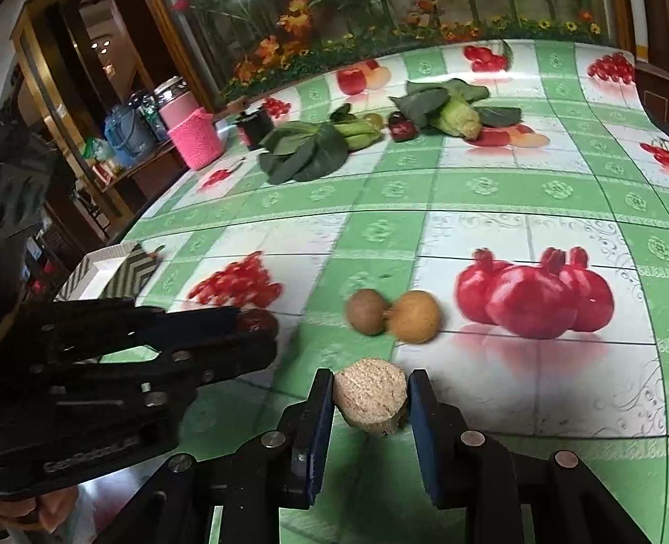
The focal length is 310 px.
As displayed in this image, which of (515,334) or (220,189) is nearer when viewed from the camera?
(515,334)

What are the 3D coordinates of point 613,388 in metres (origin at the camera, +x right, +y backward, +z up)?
(0.118, -0.087, -0.047)

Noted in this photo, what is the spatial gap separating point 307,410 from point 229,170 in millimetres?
433

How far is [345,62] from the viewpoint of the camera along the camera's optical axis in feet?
3.398

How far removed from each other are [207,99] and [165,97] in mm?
1007

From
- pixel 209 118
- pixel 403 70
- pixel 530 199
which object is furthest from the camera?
pixel 209 118

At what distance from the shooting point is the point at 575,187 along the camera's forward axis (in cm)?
17.7

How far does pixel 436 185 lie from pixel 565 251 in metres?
0.111

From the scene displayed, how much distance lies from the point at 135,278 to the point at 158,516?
0.287 metres

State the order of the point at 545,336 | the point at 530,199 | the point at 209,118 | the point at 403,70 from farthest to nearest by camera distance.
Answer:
the point at 209,118
the point at 403,70
the point at 530,199
the point at 545,336

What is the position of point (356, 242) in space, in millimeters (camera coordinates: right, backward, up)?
(14, -209, 19)

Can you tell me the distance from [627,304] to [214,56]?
164.9 cm

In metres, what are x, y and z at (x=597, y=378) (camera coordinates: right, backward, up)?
(0.112, -0.093, -0.044)

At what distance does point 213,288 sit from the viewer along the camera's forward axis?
0.234m

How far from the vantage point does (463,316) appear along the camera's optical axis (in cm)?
14.3

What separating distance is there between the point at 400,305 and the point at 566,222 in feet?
0.423

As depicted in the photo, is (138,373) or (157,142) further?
(157,142)

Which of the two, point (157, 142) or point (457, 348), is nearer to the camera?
point (457, 348)

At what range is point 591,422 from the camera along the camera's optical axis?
0.272 ft

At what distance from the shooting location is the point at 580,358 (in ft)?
0.339

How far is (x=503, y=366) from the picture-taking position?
118mm

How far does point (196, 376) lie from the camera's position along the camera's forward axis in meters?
0.108

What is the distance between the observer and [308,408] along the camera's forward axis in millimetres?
93
